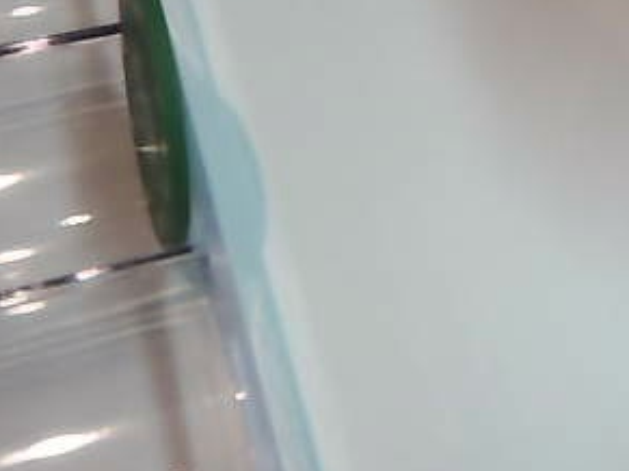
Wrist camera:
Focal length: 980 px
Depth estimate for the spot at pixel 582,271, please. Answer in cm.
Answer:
15.0 centimetres
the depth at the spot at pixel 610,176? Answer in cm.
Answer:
15.7 centimetres
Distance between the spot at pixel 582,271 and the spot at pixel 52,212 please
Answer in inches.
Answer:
3.2 inches
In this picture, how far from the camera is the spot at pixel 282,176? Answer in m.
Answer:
0.159 metres
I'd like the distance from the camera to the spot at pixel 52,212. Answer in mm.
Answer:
156 millimetres
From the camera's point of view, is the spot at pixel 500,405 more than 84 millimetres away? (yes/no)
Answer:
yes
